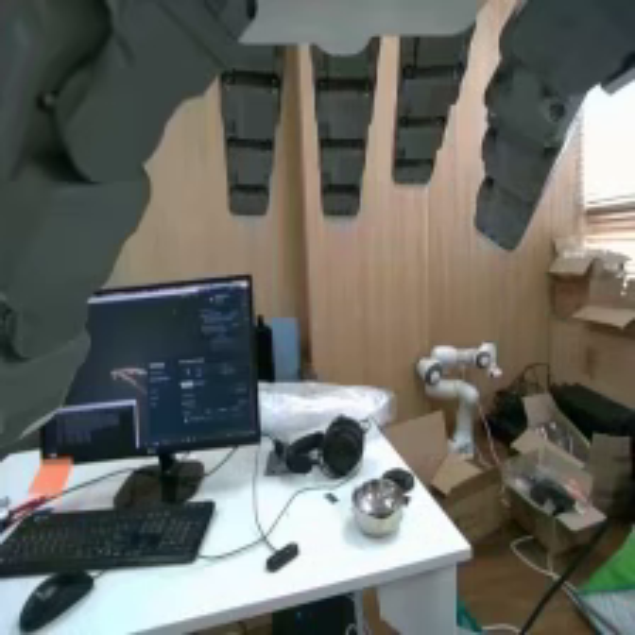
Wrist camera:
Which way could the monitor at (x=168, y=369) slide in the image and risk hitting the mouse at (x=60, y=591), right or left?
Left

From the viewpoint of someone looking back toward the camera, is the monitor at (x=168, y=369) left of the mouse at (x=60, y=591)?
Yes

Sweeping upward from the bottom border of the picture, would the monitor at (x=168, y=369) be reached after the mouse at (x=60, y=591)?
Yes

